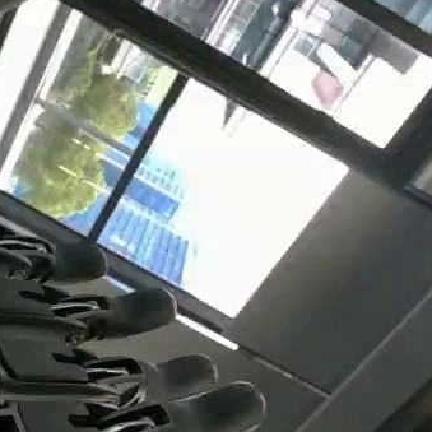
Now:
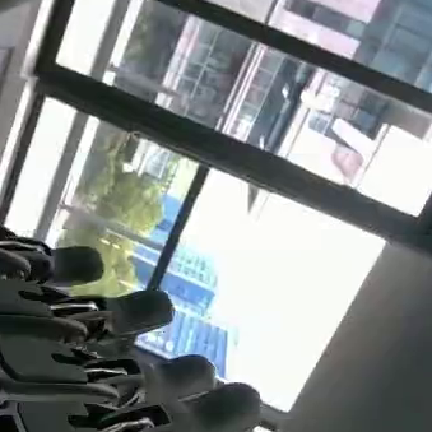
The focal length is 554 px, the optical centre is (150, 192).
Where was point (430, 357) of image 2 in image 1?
[372, 281]
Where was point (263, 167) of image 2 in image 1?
[243, 84]
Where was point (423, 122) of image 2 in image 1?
[407, 57]
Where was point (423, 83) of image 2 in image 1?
[415, 17]
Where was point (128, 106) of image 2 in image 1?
[113, 4]
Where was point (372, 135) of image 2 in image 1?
[356, 64]
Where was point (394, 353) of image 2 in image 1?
[340, 275]
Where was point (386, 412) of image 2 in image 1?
[324, 326]
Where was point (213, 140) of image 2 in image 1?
[197, 51]
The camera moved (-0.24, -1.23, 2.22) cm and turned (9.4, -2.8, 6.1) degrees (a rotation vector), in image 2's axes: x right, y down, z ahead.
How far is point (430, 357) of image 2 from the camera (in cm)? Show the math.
In image 1: (372, 281)
Lens distortion: small
Without the rotation = (372, 281) rotated by (-9.4, 2.8, -6.1) degrees = (427, 353)
Parallax in y = 353 − 357 = -4 px, too small to triangulate
Estimated depth ≈ 226.0 cm
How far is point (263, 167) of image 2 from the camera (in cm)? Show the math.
In image 1: (243, 84)
Lens distortion: small
Without the rotation = (243, 84) rotated by (-9.4, 2.8, -6.1) degrees = (262, 165)
Parallax in y = 165 − 167 = -2 px, too small to triangulate
Estimated depth ≈ 230.5 cm
